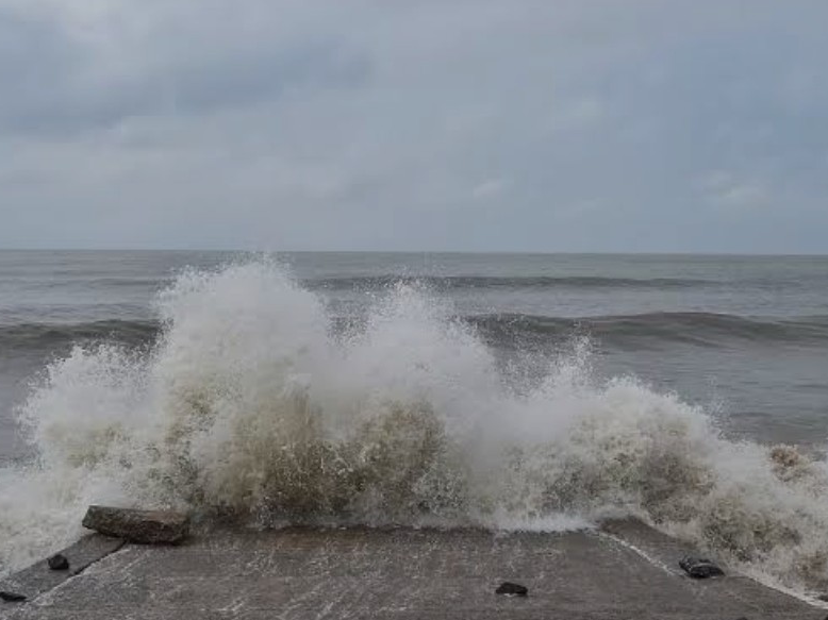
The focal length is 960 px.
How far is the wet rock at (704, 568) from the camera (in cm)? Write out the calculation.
Edge pixels: (680, 568), (721, 568)
True size ≈ 23.1 cm
Size in the image = 721 − 680 = 41 px
Depth = focal length × true size ÷ size in the image = 960 × 23.1 ÷ 41 = 540.9 cm
